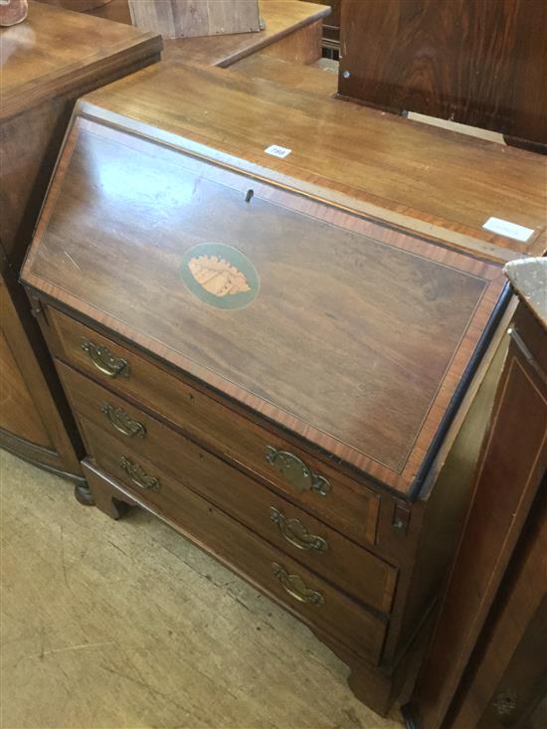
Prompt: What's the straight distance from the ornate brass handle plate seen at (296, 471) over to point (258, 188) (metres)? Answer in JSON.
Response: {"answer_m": 0.4}

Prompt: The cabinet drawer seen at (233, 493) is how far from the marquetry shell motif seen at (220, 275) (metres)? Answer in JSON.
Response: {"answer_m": 0.4}

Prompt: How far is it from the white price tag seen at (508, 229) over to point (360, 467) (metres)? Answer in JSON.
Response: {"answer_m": 0.4}

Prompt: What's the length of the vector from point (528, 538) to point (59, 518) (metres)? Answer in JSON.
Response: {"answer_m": 1.2}

